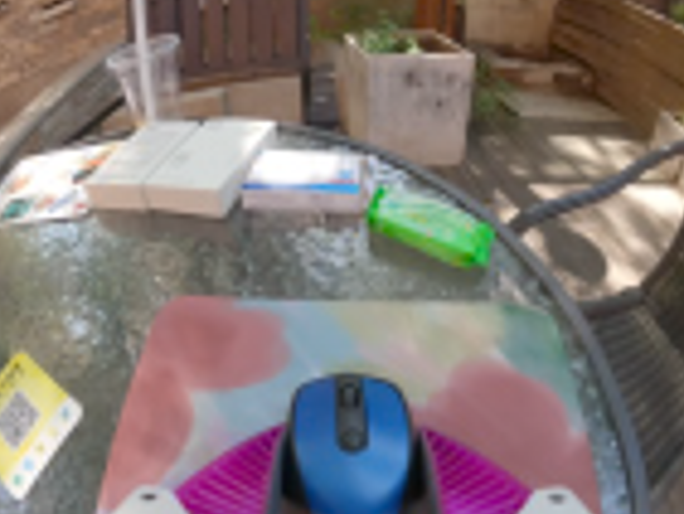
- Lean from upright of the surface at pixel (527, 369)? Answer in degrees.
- approx. 89 deg
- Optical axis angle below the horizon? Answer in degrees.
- approx. 44 deg
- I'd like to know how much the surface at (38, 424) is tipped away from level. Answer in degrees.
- approx. 0 deg
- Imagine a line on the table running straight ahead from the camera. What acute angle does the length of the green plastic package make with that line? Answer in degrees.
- approx. 54 deg
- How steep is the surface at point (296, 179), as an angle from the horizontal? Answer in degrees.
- approx. 3 deg
